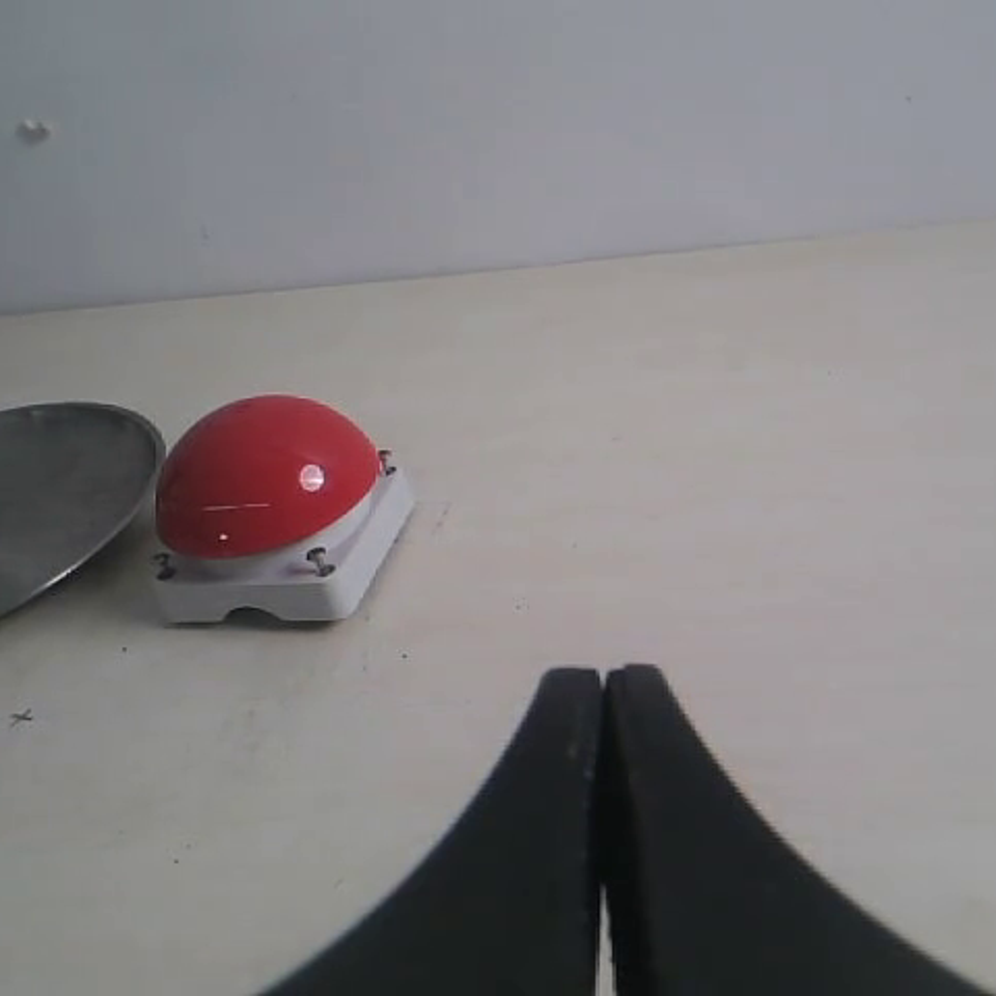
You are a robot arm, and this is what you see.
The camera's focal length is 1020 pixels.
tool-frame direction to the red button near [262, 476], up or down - Down
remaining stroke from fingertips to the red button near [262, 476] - 10.9 inches
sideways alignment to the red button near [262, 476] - Left by 5.1 inches
